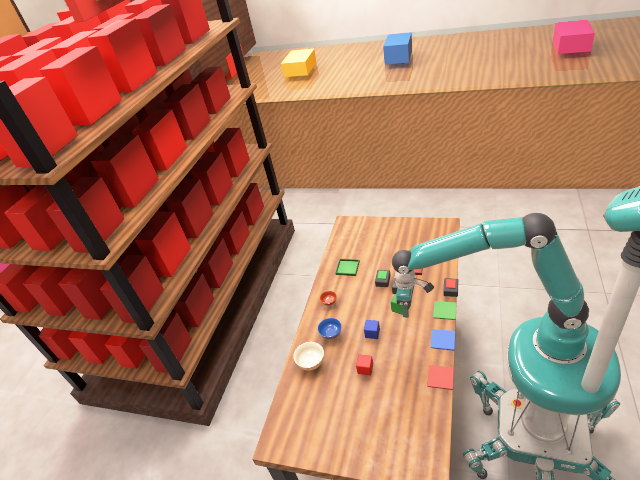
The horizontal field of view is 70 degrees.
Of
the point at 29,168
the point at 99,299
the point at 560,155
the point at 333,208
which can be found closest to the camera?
the point at 29,168

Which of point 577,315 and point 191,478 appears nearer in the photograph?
point 577,315

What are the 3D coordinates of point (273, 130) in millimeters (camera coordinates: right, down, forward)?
(-394, -928, 3902)

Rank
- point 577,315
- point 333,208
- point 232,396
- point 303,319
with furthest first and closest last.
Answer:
point 333,208
point 232,396
point 303,319
point 577,315

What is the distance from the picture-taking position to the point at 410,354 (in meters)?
1.787

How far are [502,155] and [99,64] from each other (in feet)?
9.383

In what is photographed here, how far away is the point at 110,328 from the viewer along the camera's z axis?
2.130m

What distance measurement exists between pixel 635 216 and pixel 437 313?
3.207ft

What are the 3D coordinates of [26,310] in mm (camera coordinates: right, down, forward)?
(-1458, 350, 2288)

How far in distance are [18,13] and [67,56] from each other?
3164 millimetres

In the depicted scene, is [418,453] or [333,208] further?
[333,208]

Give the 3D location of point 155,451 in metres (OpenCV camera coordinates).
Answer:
(-0.895, 1.151, 2.506)

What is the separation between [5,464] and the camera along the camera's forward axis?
8.531 ft

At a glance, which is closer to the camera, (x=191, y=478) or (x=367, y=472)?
(x=367, y=472)

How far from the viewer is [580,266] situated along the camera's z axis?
9.793 feet

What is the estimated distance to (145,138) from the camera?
2.153m

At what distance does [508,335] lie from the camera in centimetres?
268.4

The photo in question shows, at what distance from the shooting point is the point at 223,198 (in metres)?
2.792

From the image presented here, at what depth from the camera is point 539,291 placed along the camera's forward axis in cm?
288.8

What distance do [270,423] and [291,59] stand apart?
10.419ft

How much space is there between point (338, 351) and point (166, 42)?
165.6cm

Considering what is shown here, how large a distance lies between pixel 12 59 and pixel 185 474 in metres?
2.106

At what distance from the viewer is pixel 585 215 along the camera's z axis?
10.949 ft
